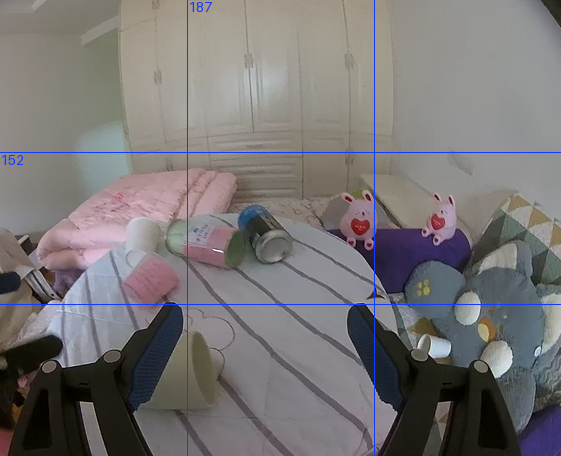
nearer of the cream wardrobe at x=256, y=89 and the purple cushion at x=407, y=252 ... purple cushion
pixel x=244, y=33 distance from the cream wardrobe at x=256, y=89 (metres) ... 0.52
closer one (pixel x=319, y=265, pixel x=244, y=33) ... pixel x=319, y=265
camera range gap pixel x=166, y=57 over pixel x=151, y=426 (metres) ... 1.37
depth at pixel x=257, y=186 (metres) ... 2.09
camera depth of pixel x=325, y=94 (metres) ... 1.73
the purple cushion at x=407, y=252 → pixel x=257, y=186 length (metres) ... 1.57
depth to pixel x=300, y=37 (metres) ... 1.49
